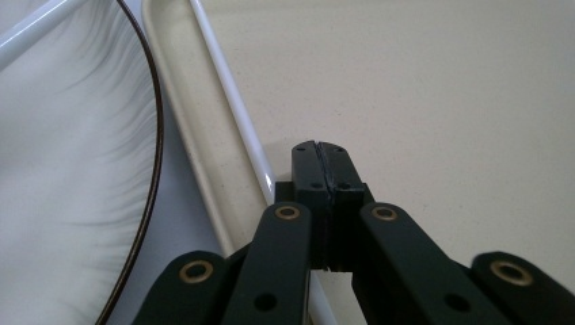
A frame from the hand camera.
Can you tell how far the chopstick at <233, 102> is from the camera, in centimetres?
11.6 cm
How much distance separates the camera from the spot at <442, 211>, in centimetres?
12.9 cm
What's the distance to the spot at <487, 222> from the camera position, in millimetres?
135 mm
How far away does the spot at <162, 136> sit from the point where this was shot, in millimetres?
74 mm
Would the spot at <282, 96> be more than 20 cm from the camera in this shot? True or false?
False
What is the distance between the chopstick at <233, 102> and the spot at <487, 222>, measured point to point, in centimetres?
12.6 cm
